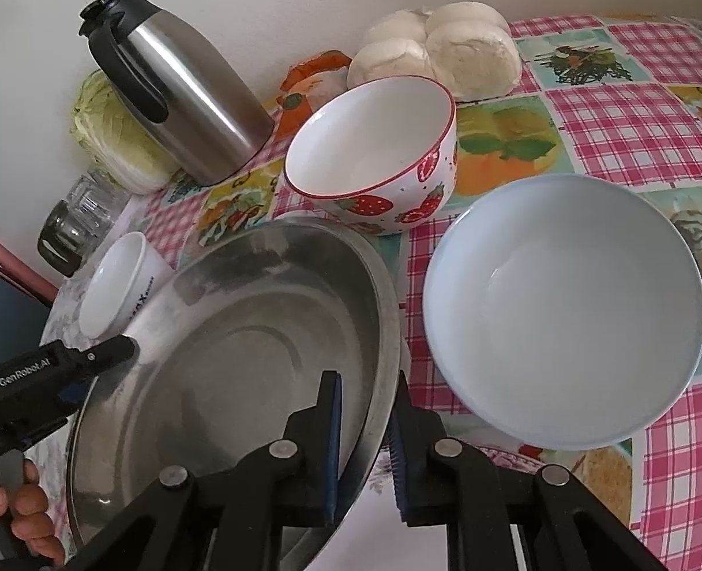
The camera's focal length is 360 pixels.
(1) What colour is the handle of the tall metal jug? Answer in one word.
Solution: Black
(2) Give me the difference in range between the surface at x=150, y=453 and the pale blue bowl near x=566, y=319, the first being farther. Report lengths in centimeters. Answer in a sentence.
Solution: I'd say 5.2 centimetres.
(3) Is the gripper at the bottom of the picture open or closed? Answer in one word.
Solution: Closed
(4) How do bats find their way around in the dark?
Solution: Many bats make high-pitched sounds and listen for the echoes.
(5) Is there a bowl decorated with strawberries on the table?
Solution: Yes, there is a bowl with strawberries on its outside.
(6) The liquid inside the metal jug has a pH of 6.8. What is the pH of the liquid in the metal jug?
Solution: A pH of 6.8
